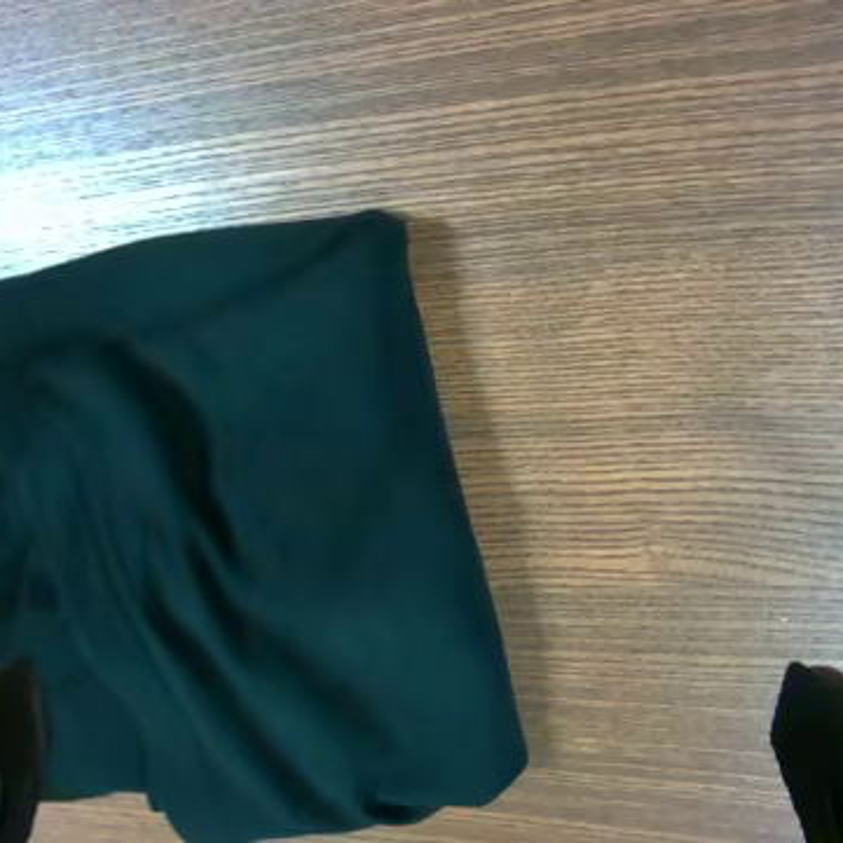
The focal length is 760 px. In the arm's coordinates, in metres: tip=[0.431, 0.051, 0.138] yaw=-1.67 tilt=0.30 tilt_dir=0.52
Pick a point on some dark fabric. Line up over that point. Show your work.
Dark fabric: at (90, 467)
Spot straight below the gripper: (513, 445)
Gap right in the image ~ -0.143 m
Gap up in the image ~ -0.012 m
Image right, in the arm's axes = (cos(yaw), sin(yaw)) = (cos(-1.67), sin(-1.67)) = (-0.099, -0.995)
Image up, in the arm's axes = (-sin(yaw), cos(yaw)) = (0.995, -0.099)
Move = gap right * image right + gap up * image up = -0.143 * (-0.099, -0.995) + (-0.012) * (0.995, -0.099) = (0.002, 0.143) m
Goal = tip + move = (0.431, 0.051) + (0.002, 0.143) = (0.433, 0.194) m
Length of the move = sqrt(0.002**2 + 0.143**2) = 0.143 m
Lined up before moving (within 0.02 m)? 0.143 >= 0.02, so no
